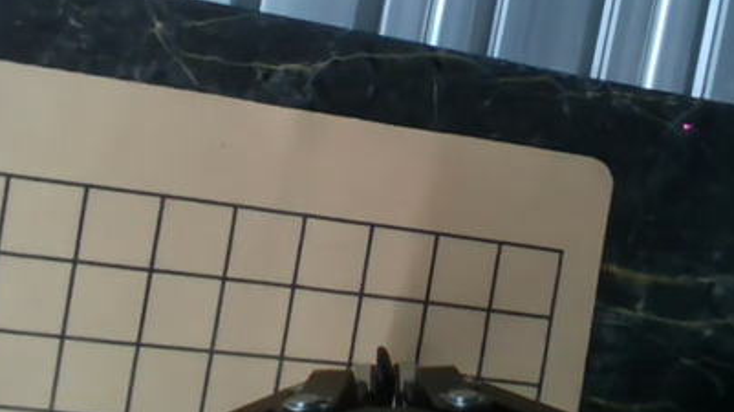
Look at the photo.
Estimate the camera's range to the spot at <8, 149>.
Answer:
25.7 cm
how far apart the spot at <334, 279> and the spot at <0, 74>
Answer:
12.1 cm
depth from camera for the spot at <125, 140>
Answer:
26.2 cm
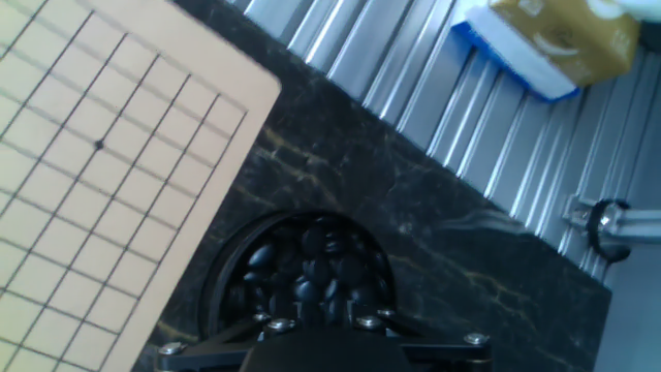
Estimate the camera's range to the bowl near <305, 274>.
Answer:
30.5 cm
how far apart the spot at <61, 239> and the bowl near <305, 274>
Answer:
14.6 cm
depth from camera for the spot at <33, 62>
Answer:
27.1 cm
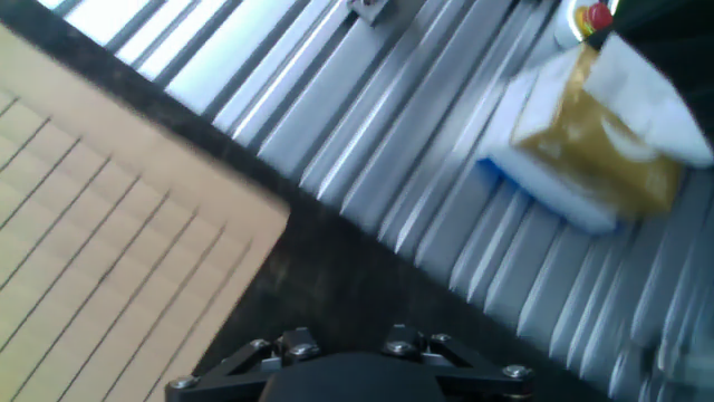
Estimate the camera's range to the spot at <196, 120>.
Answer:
37.3 cm
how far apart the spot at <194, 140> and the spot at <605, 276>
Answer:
36.8 cm
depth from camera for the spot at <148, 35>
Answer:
37.1 cm
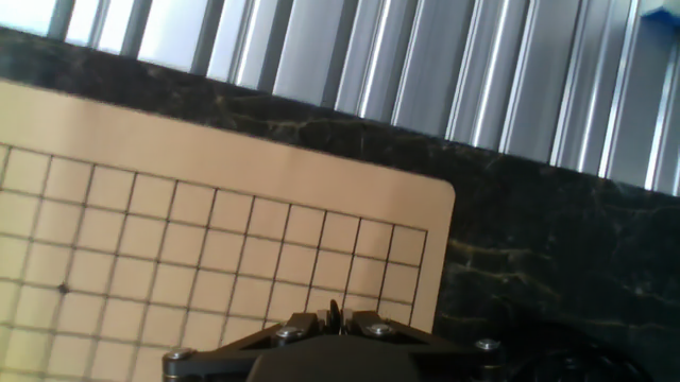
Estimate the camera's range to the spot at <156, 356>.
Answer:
27.8 cm
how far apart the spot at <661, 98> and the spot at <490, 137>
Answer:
14.0 cm
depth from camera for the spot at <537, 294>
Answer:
32.8 cm
